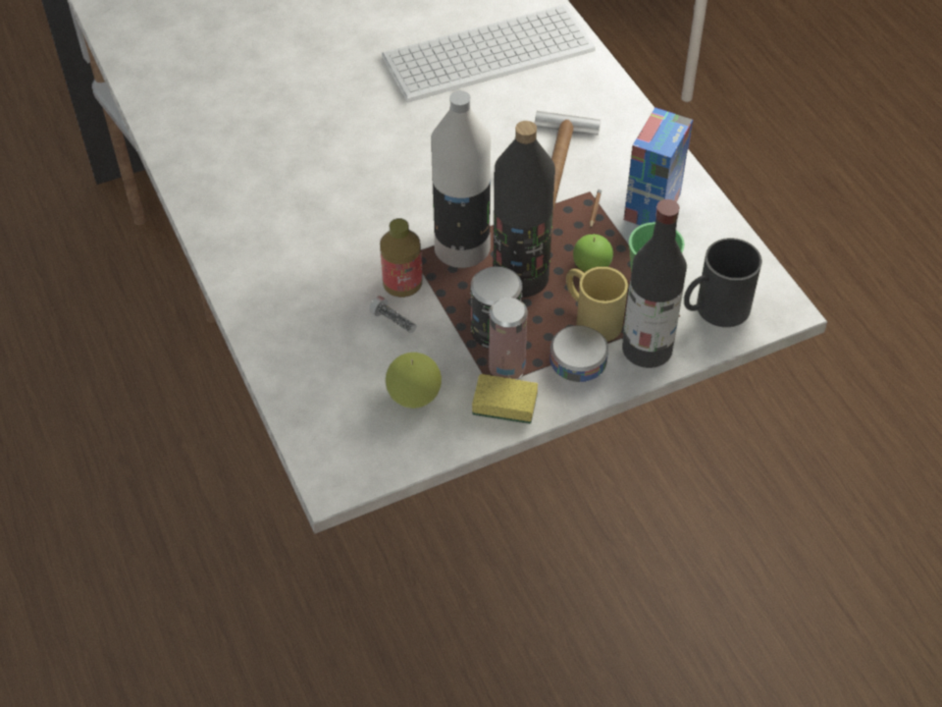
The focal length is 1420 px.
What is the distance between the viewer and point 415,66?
2498mm

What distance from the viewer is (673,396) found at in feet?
10.503

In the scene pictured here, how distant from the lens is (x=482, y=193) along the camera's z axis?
2117mm

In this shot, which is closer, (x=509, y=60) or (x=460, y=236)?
(x=460, y=236)

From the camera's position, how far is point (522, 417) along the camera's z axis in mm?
2034

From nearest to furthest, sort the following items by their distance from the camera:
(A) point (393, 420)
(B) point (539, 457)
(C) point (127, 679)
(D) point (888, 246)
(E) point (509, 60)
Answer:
(A) point (393, 420)
(E) point (509, 60)
(C) point (127, 679)
(B) point (539, 457)
(D) point (888, 246)

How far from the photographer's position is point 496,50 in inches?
99.32

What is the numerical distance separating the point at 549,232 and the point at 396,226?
0.225 metres

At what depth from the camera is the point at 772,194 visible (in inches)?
141.25

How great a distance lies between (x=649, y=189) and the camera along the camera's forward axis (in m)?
2.213

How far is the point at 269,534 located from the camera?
117.50 inches

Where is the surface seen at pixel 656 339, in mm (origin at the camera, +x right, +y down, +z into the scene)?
(268, -20, 2050)

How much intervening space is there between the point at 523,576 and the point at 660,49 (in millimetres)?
1697

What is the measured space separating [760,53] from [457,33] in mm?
1614

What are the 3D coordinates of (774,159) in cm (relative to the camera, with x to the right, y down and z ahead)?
(78.1, -49.9, 366.6)

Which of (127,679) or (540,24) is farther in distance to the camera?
(127,679)

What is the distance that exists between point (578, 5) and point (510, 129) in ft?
5.763
